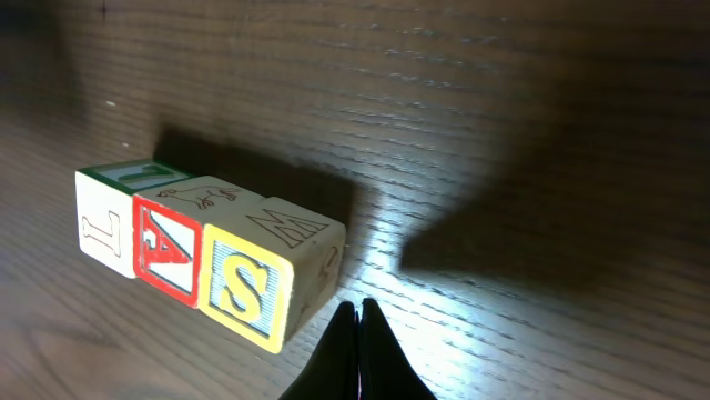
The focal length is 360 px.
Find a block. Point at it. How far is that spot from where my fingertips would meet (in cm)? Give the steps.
Where the fingertips would meet: pixel (350, 330), depth ≈ 9.5 cm
Block: pixel (109, 182), depth ≈ 11.2 cm
Forward = object depth − fingertip depth = 11.2 − 9.5 = 1.7 cm
Right of the fingertips ≈ -7.6 cm
Down from the fingertips ≈ -4.0 cm
Total distance = √(forward² + right² + down²) = √(1.7² + (-7.6)² + (-4.0)²) = 8.8 cm
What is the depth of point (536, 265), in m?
0.092
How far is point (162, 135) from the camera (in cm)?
13.9
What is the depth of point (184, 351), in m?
0.166
